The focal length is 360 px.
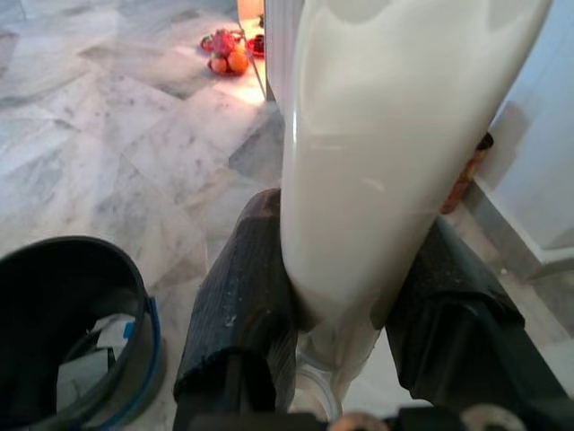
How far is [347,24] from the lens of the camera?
0.08 metres

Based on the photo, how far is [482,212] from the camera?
0.95m

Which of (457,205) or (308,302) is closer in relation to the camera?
(308,302)

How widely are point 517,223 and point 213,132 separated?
902 mm

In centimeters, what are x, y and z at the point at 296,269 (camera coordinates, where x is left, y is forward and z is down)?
(-0.1, 6.3, 1.0)

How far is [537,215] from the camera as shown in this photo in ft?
2.68

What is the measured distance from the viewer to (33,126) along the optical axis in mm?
1181

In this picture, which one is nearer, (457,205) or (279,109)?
(457,205)

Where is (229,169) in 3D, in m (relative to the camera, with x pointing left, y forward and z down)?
(0.177, 1.075, -0.127)

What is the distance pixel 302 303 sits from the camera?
0.07 m

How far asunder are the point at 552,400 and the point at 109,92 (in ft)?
4.92

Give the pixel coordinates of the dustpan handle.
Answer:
[386, 135]

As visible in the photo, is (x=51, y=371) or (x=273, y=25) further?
(x=273, y=25)

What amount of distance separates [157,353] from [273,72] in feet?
2.93

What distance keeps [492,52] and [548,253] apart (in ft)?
3.07

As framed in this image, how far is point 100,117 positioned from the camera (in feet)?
4.00

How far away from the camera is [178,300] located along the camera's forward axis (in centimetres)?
82.1

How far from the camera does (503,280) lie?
87.7 cm
